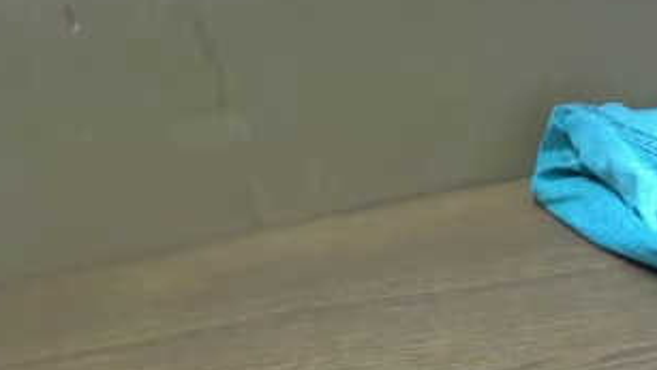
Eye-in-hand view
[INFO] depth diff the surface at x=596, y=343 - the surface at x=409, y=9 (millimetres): -176
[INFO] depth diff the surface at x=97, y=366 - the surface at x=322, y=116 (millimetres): -116
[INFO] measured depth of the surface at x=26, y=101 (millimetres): 604
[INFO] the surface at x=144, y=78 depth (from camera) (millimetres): 594
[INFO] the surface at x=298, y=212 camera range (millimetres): 649
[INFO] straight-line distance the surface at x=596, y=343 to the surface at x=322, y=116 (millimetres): 304
